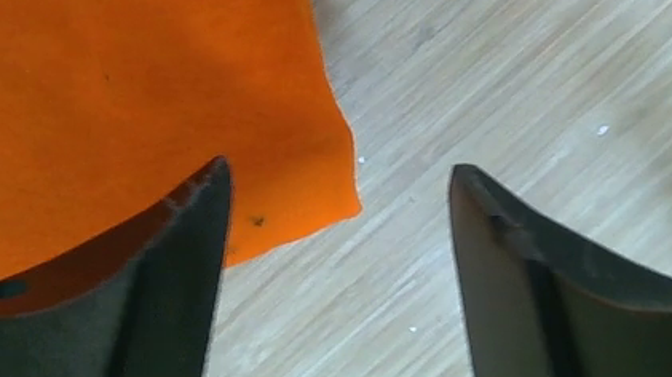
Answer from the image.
In this image, how far are the gripper's fingertips from the cloth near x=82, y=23?
8.0 cm
